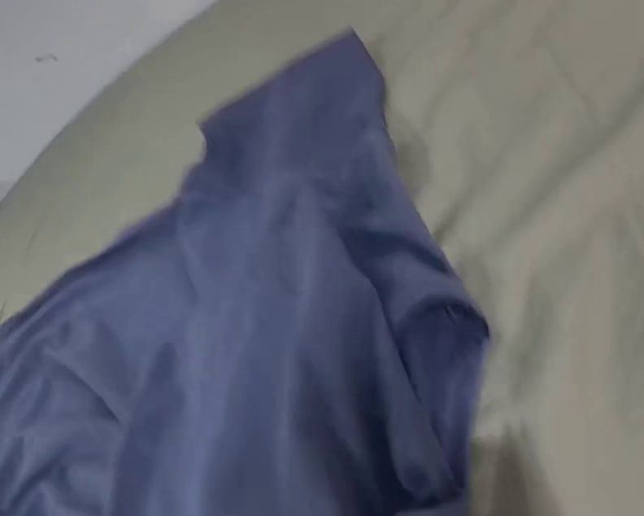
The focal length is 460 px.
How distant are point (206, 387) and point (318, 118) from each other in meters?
0.208

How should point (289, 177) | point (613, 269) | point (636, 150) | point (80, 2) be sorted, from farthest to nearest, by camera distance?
point (80, 2) → point (289, 177) → point (636, 150) → point (613, 269)

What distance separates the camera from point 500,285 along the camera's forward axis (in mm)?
205

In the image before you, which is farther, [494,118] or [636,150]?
[494,118]

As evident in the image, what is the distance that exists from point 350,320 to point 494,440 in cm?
8.8

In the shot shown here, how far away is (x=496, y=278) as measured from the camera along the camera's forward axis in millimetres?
208

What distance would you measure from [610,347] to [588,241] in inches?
2.15

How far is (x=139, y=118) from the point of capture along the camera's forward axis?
0.660 metres

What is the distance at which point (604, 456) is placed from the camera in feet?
0.462

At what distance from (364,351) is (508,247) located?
8.7 centimetres

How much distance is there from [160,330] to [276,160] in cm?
14.9

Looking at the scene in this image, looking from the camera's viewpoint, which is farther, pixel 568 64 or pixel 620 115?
pixel 568 64

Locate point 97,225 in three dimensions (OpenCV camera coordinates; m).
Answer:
(-0.262, -0.044, 0.505)

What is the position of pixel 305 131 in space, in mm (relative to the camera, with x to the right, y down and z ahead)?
(-13, -94, 339)

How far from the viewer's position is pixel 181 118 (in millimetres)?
545

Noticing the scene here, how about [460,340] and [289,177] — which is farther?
[289,177]

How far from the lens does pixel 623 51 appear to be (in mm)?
251

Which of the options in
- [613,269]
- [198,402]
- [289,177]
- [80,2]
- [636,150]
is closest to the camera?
[613,269]

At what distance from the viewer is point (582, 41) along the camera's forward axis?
0.901 feet

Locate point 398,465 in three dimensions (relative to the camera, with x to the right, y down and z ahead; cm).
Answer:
(3.1, 8.4, 17.4)

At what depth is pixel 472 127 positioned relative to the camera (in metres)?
0.275

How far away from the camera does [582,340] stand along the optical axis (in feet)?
0.558

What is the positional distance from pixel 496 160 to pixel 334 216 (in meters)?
0.101
